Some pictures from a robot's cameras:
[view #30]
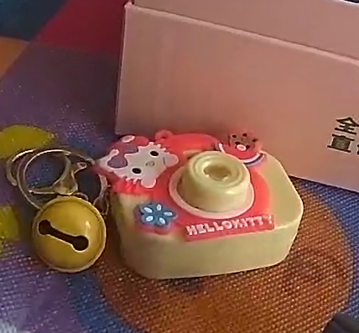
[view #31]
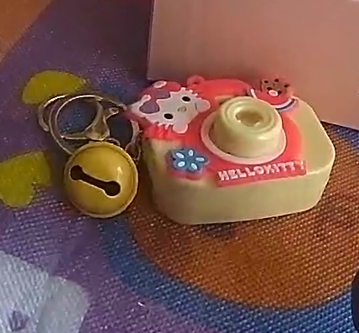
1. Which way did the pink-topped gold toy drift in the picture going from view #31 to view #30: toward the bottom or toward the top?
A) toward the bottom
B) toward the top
A
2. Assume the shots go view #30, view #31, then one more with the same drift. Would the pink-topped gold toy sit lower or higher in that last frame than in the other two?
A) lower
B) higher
B
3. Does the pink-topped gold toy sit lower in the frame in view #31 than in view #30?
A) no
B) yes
A
